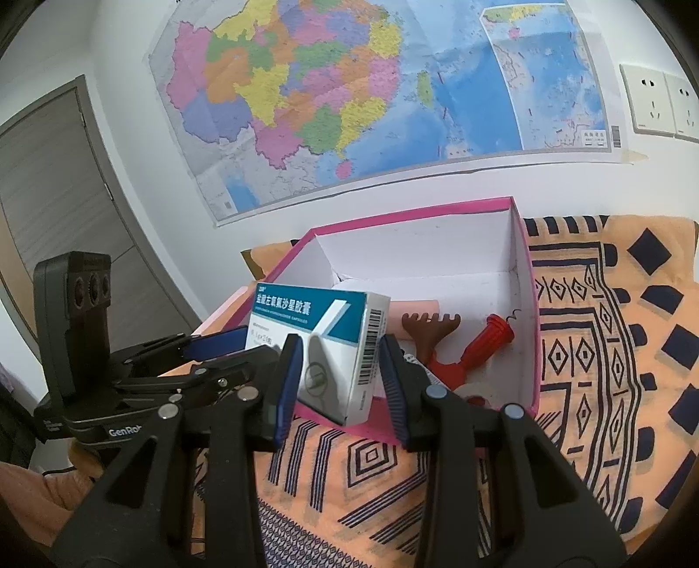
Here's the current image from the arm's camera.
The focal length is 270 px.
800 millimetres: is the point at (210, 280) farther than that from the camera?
Yes.
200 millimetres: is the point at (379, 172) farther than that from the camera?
Yes.
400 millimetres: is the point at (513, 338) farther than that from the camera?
No.
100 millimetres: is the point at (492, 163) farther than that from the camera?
Yes.
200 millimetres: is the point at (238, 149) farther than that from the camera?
Yes.
